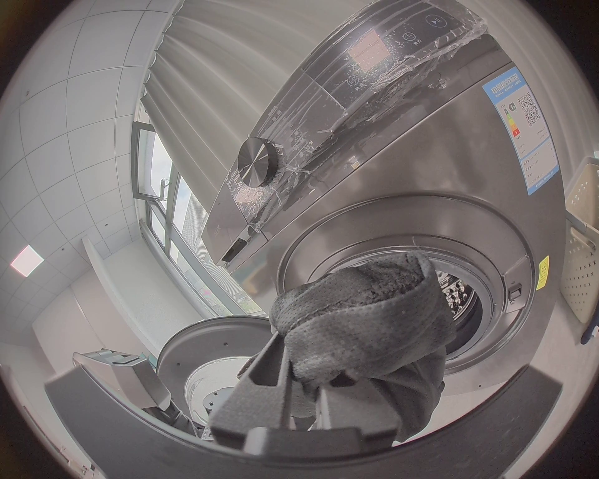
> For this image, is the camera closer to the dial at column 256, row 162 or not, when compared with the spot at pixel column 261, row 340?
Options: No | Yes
Yes
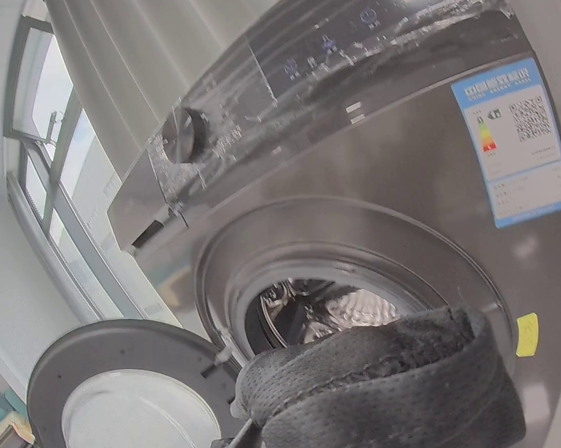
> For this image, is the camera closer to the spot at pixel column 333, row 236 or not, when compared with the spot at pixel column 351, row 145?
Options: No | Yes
No
